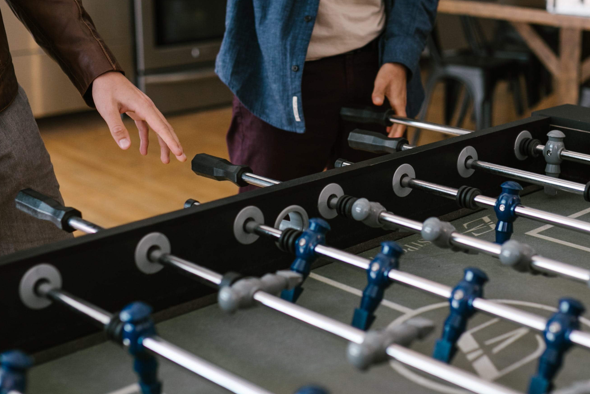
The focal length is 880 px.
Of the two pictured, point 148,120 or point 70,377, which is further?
point 148,120

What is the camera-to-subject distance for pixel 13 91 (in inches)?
53.7

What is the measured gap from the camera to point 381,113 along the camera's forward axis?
1467mm

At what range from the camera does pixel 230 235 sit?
0.98 meters

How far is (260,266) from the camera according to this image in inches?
40.2

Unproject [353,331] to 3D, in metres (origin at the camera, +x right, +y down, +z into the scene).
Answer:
(0.05, 0.11, 0.76)

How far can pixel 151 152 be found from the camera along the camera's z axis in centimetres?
393

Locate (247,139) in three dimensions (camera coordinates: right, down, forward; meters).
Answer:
(-0.10, -0.12, 1.82)

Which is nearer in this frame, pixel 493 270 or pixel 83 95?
pixel 493 270

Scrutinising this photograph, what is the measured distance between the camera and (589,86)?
11.2ft

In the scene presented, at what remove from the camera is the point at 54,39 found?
1.38 metres

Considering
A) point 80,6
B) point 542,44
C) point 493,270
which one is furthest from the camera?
point 542,44

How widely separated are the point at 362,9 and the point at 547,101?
326 centimetres

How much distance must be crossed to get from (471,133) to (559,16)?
7.15ft

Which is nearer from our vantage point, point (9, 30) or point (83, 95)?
point (83, 95)

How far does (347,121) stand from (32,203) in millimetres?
862

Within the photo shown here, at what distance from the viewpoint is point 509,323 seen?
0.95 metres

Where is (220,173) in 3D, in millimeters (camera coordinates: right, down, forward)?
(-98, -31, 1166)

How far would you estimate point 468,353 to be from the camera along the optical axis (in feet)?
2.90

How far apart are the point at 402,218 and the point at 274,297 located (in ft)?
0.87

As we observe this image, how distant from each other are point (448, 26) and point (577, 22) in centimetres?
281

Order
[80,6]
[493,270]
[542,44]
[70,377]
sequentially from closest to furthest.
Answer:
1. [70,377]
2. [493,270]
3. [80,6]
4. [542,44]

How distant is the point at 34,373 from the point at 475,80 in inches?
122
